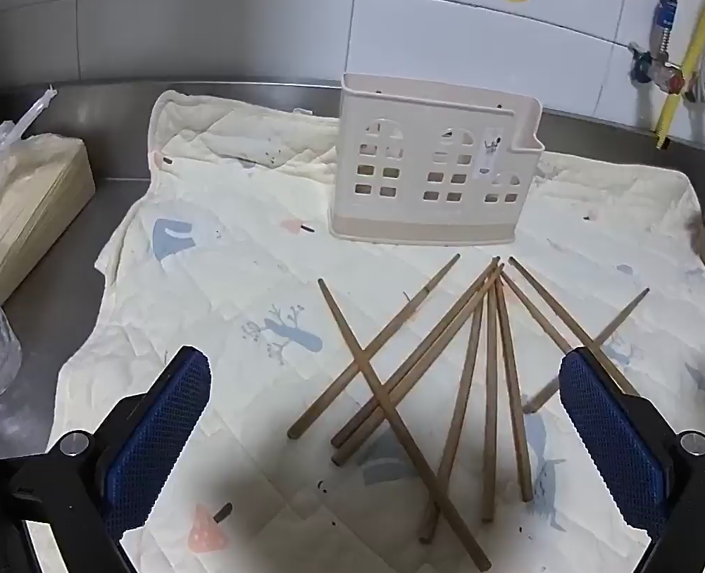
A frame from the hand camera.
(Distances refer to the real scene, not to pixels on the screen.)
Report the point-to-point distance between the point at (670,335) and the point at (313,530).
35.5 centimetres

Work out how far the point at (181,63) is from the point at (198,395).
44.0 centimetres

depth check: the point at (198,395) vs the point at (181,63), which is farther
The point at (181,63)

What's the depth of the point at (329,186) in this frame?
45.9 centimetres

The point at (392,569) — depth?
19.0 centimetres

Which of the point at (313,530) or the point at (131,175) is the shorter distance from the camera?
The point at (313,530)

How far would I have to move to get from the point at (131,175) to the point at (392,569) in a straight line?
48.5 centimetres

